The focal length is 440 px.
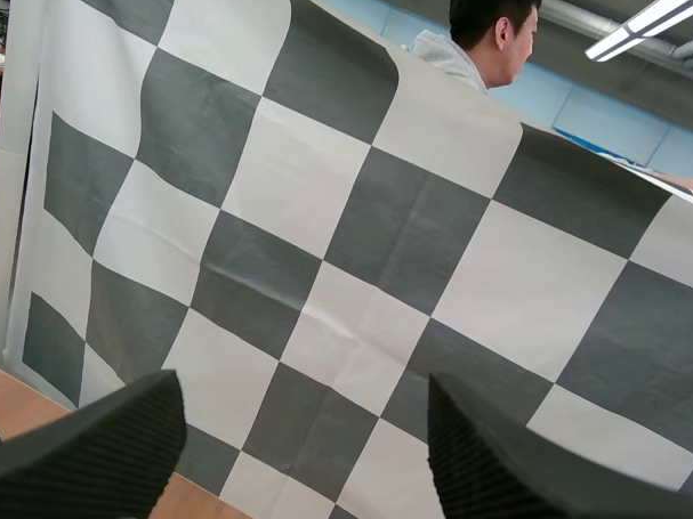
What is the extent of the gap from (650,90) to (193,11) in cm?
398.8

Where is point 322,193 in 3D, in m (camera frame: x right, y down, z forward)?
(-0.030, -0.083, 0.560)

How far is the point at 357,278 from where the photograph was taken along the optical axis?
56.4cm

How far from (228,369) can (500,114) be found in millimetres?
486

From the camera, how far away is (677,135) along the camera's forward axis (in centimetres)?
339.6

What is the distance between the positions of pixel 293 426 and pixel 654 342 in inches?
17.95

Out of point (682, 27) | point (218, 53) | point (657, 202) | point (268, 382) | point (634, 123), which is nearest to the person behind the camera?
point (657, 202)

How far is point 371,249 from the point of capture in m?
0.552

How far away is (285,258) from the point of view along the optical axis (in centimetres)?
58.9

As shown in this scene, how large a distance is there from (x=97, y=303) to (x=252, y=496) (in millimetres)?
371

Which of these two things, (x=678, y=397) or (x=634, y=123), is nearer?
(x=678, y=397)

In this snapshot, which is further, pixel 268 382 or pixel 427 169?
pixel 268 382

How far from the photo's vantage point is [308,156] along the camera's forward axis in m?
0.558

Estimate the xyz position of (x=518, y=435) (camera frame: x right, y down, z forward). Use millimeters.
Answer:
(32, 33, 80)

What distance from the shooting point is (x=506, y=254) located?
1.646 feet

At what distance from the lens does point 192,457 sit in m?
0.650

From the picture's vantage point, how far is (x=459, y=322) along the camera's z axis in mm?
526
